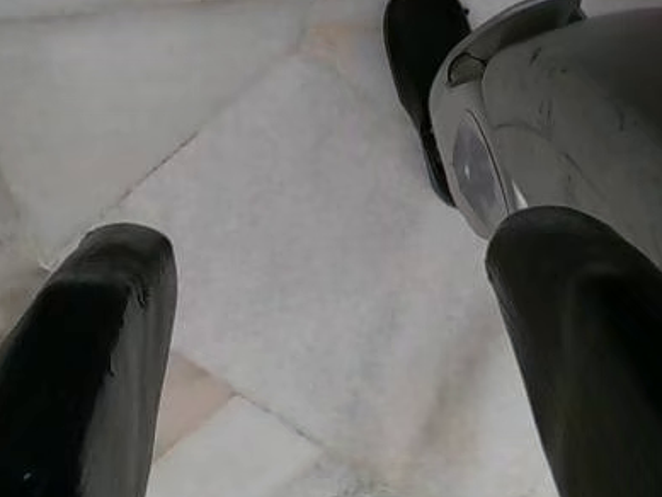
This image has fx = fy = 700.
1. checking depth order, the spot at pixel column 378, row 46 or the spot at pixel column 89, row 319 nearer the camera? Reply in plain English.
For the spot at pixel column 378, row 46 versus the spot at pixel column 89, row 319, closer to the camera is the spot at pixel column 89, row 319.
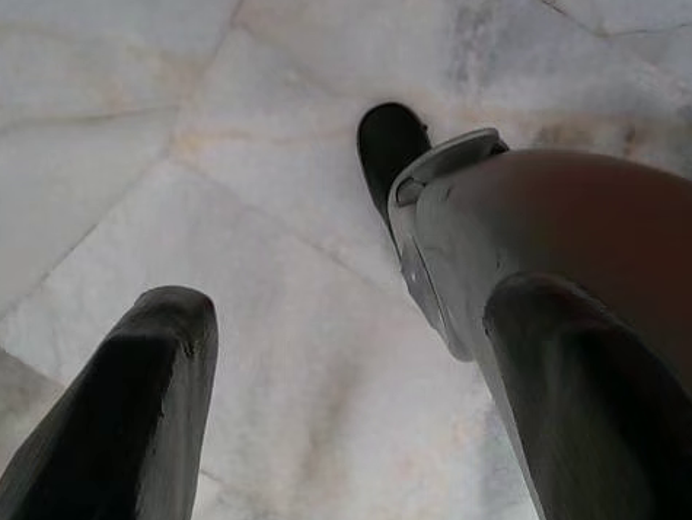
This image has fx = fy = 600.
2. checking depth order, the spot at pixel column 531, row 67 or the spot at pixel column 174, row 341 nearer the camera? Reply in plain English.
For the spot at pixel column 531, row 67 versus the spot at pixel column 174, row 341, closer to the camera is the spot at pixel column 174, row 341.
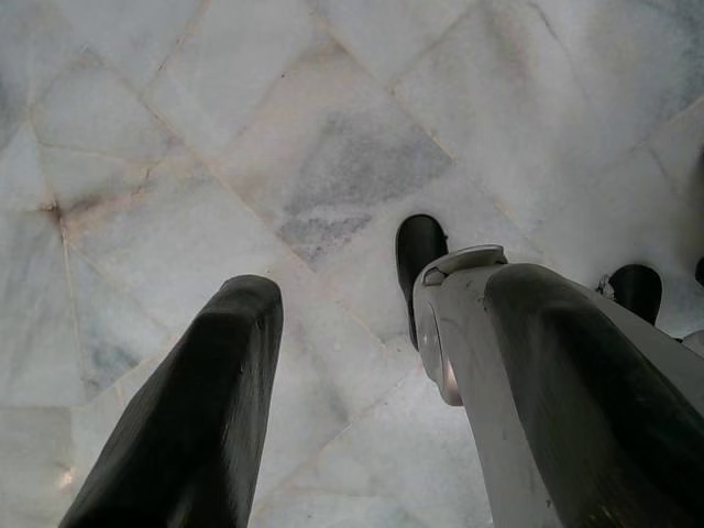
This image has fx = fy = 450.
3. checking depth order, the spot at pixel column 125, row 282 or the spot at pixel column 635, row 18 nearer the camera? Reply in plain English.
For the spot at pixel column 125, row 282 versus the spot at pixel column 635, row 18, closer to the camera is the spot at pixel column 635, row 18.
